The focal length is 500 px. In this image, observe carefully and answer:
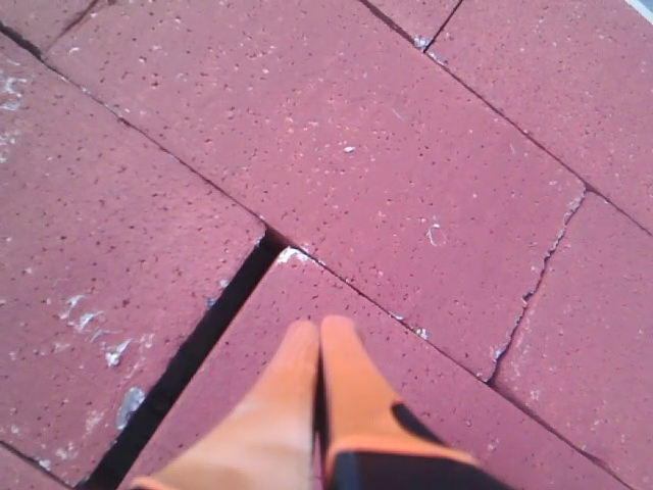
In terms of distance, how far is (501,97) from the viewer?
0.853 feet

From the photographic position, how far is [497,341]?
9.17 inches

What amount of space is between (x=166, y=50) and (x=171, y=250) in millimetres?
87

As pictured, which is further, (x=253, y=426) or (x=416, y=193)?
(x=416, y=193)

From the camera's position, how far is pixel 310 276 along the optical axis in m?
0.22

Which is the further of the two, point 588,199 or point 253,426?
point 588,199

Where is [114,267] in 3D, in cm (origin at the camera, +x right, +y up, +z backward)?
(-8.2, -1.7, -19.7)

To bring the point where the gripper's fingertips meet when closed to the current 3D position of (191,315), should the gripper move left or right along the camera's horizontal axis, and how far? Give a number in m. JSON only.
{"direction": "left", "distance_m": 0.053}

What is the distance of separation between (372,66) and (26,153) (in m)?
0.15

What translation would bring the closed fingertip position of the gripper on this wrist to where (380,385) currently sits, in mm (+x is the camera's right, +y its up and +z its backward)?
(10, 4, 34)

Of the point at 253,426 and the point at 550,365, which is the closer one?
the point at 253,426

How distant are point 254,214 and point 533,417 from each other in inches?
6.14

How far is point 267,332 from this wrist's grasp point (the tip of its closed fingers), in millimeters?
90

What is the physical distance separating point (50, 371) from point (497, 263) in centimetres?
19.4

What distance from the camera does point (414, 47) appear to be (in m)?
0.25

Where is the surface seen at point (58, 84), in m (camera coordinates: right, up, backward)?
(-0.107, 0.056, -0.204)

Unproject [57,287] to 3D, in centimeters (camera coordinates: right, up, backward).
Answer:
(-10.0, -2.4, -19.0)

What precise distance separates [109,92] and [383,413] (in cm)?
18.4

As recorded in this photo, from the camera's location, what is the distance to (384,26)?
0.820 feet

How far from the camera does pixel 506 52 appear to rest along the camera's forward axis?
0.27 metres

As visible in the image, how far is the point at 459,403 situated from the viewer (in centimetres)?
22.2

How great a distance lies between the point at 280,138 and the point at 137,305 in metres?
0.09

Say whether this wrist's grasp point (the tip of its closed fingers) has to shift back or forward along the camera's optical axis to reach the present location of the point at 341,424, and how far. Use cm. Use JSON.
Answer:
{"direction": "back", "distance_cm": 4.6}

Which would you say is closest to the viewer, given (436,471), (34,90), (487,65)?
(436,471)

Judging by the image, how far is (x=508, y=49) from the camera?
26.7 cm

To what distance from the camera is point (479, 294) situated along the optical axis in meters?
0.23

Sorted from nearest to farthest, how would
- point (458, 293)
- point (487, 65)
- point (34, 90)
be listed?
point (34, 90), point (458, 293), point (487, 65)
